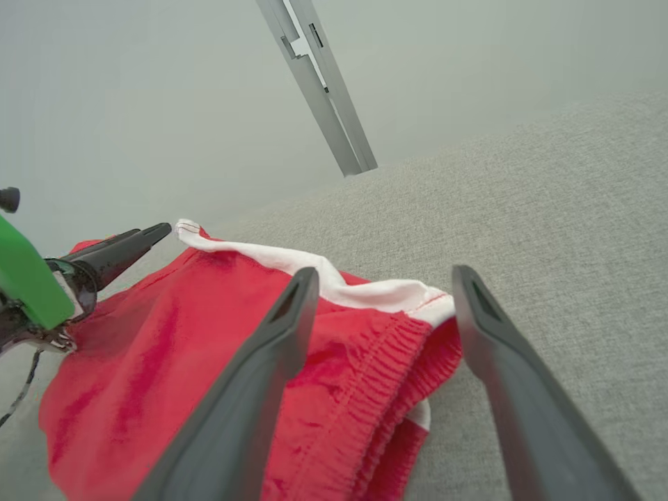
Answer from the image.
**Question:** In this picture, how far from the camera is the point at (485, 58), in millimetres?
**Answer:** 515 millimetres

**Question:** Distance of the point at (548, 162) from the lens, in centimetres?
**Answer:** 23.0 centimetres

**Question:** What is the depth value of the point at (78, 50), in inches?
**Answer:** 25.1 inches

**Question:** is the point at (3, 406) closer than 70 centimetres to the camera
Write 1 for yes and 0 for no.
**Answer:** 1

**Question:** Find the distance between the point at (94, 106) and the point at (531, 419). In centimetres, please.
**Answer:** 87.0 centimetres

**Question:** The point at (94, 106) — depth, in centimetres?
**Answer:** 70.0 centimetres

